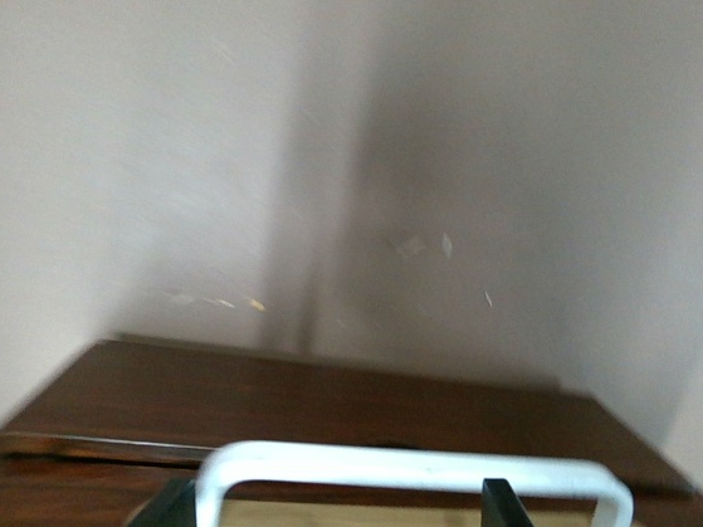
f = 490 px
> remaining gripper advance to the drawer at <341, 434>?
Roughly 7.3 cm ahead of the tips.
